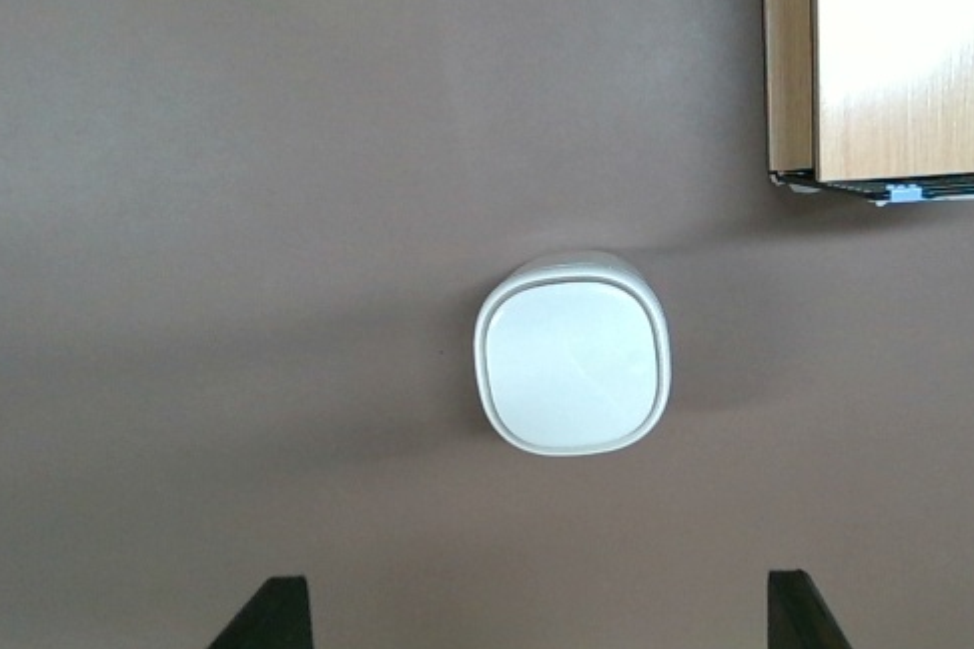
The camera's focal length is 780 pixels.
Q1. Along the gripper's pointing direction, would the trash can lie beyond a 20 centimetres advance?
[1] Yes [2] No
A1. [1] Yes

Q2. Tell me if the tool tip is pointed at the trash can with no more than 1.8 centimetres of miss.
[1] No [2] Yes
A2. [1] No

